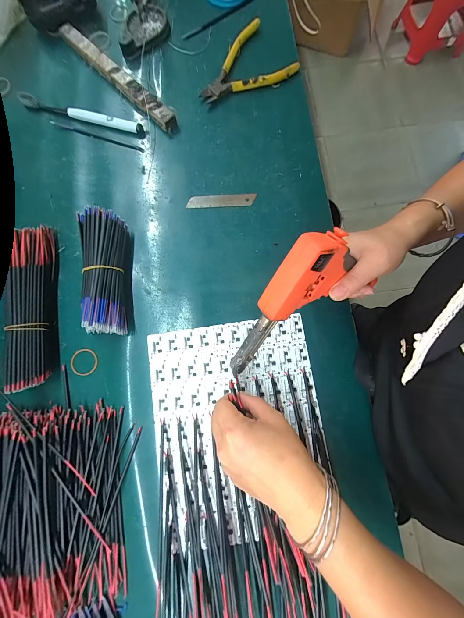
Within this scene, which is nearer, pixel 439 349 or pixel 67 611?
pixel 439 349

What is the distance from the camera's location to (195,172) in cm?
35.1

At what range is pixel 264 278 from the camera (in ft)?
1.072

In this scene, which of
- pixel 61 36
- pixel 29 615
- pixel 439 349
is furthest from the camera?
pixel 61 36

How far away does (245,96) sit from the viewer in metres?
0.369

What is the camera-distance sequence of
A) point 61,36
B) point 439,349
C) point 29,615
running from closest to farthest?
point 439,349
point 29,615
point 61,36

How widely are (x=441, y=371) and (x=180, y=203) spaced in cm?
33.7

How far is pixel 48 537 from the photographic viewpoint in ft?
0.861

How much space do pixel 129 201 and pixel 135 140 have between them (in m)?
0.094

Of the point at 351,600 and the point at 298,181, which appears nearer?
the point at 351,600

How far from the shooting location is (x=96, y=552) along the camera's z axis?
27.4 centimetres

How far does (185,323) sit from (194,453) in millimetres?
155

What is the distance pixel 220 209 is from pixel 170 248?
87 mm

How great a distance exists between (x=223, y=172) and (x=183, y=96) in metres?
0.126

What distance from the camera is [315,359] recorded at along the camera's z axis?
312 mm

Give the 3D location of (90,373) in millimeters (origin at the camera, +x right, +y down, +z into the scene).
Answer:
(-178, 81, 314)

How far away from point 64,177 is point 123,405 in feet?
1.056

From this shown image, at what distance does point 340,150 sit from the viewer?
1.146 metres

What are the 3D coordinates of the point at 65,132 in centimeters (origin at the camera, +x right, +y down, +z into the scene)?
(-23.7, -25.1, 35.5)

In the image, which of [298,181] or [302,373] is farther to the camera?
[298,181]

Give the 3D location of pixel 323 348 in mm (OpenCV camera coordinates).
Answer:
(116, 50, 316)

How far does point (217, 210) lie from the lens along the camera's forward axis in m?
0.346

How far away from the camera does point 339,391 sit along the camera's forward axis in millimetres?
308
